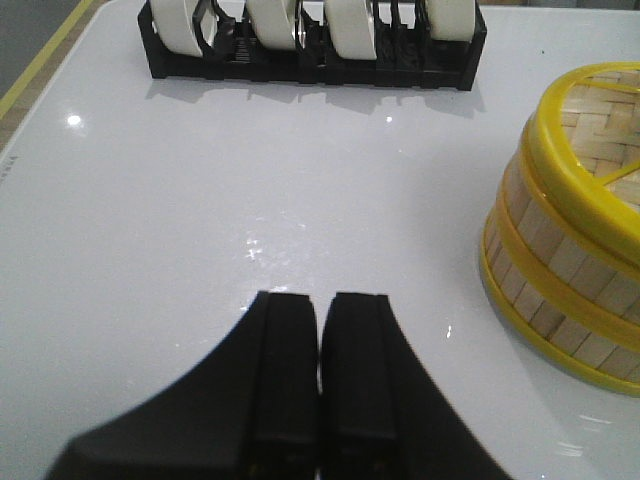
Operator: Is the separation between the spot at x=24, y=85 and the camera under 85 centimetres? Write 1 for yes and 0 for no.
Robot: 0
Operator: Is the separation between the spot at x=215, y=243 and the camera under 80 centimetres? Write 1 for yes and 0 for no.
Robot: 1
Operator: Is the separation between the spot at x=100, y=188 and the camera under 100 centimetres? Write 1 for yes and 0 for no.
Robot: 1
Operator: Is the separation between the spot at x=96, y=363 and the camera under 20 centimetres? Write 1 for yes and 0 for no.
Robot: 0
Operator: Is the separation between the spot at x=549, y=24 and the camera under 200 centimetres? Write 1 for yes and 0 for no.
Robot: 1
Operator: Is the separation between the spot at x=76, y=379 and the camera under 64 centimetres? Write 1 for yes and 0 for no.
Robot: 1
